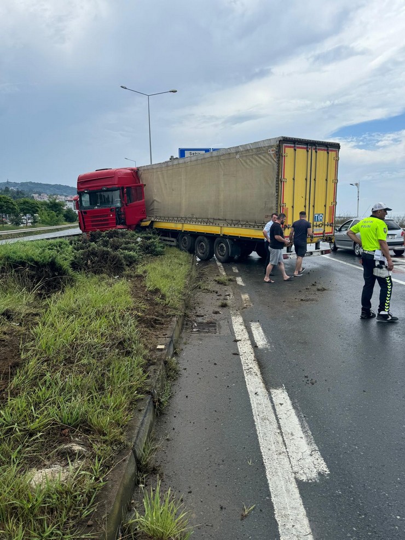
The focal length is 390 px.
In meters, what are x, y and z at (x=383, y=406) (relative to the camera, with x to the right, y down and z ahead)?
(1.62, 1.23, 3.48)

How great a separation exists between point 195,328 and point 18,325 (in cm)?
254

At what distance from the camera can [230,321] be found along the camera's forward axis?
20.7 ft

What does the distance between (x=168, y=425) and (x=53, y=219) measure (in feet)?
212

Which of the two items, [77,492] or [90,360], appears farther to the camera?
[90,360]

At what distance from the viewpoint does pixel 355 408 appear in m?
3.46

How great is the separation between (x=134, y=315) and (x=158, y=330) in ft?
1.42

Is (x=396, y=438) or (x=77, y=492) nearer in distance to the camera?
(x=77, y=492)

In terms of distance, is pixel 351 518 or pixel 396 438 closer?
pixel 351 518

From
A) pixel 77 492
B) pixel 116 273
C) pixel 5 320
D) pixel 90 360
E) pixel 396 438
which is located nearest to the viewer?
pixel 77 492

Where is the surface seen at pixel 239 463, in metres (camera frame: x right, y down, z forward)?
(0.26, 1.37, 2.77)

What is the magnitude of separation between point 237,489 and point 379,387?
2058 millimetres

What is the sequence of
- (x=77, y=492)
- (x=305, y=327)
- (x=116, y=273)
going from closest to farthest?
(x=77, y=492) < (x=305, y=327) < (x=116, y=273)

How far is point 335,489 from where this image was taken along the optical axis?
8.13ft

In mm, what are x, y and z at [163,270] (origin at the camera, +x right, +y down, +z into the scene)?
(-907, 13, 9023)

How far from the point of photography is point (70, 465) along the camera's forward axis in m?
2.41

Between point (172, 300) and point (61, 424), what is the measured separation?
3881 millimetres

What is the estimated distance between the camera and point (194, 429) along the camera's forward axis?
321cm

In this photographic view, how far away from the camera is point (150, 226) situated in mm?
16547

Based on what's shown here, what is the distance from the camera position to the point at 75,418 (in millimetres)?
2879

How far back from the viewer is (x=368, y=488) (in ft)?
8.14

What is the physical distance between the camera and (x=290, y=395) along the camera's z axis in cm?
374

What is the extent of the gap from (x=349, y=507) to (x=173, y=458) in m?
1.21
